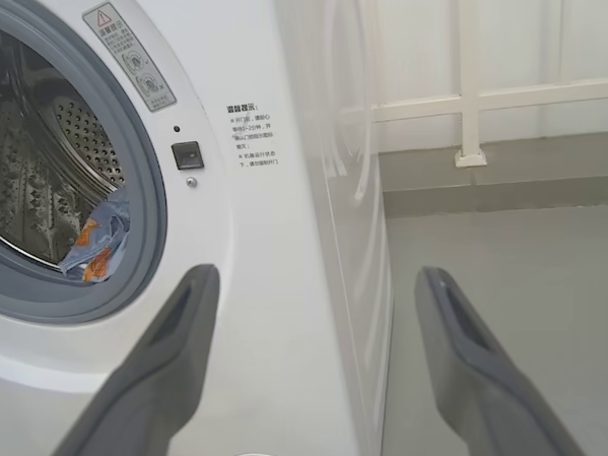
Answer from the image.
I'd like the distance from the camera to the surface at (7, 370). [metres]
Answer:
0.556 m.
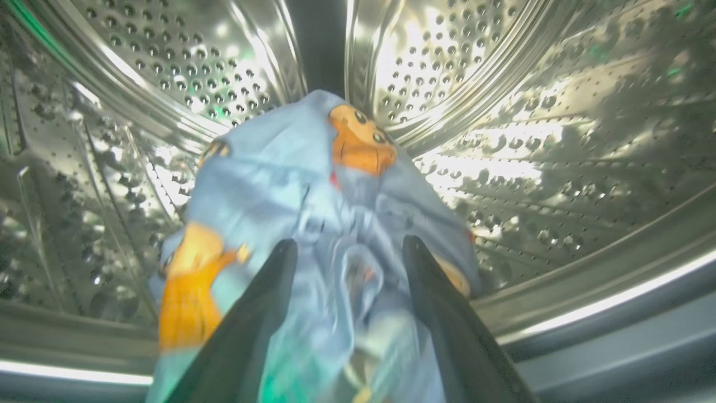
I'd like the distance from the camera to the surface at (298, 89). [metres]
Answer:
0.266 m.
